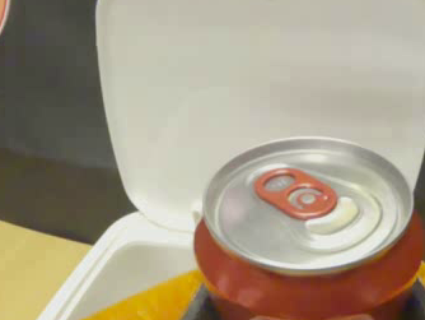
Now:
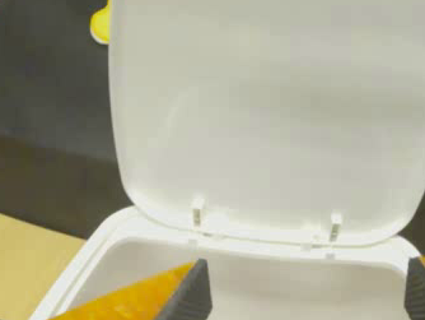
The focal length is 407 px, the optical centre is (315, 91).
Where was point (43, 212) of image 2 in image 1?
[67, 224]
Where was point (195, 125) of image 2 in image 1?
[188, 132]
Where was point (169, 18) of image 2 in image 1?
[153, 32]
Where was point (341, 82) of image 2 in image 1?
[323, 82]
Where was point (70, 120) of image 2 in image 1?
[85, 133]
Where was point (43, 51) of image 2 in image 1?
[53, 68]
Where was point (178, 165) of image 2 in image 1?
[177, 170]
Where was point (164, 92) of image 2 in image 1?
[156, 102]
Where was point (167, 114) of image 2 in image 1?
[161, 123]
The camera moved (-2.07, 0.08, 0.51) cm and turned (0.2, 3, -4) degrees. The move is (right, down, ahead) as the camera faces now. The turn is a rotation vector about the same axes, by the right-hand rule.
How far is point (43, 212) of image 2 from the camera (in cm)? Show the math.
Same point in image 1: (67, 224)
Lens distortion: too large to triangulate
Estimated depth: about 53.6 cm
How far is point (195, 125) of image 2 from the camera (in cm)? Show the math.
Same point in image 1: (188, 132)
Lens distortion: too large to triangulate
Estimated depth: about 22.0 cm
